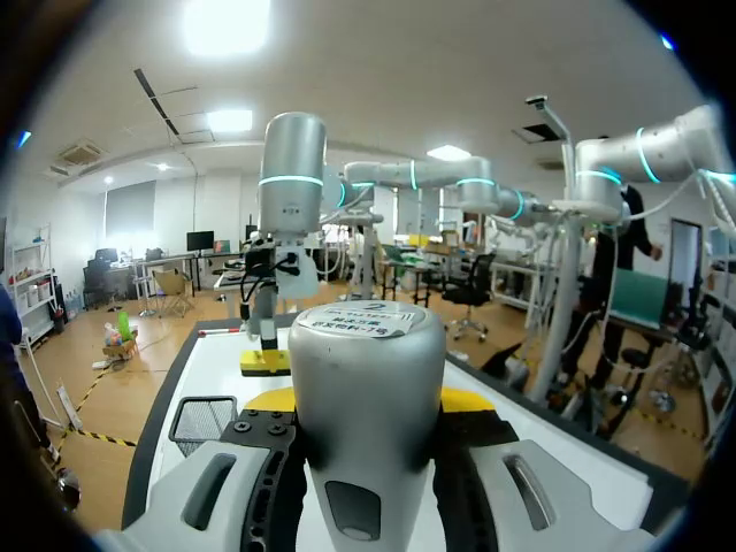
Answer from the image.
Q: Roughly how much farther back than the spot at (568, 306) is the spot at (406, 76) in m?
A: About 0.93 meters.
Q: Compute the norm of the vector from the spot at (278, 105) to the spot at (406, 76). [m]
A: About 1.55 meters.
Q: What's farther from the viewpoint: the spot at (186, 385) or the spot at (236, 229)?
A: The spot at (236, 229).
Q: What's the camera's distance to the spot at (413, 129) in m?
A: About 3.04 meters.
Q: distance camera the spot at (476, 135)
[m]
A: About 2.90 meters.
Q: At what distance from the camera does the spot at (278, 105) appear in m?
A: About 2.18 meters.
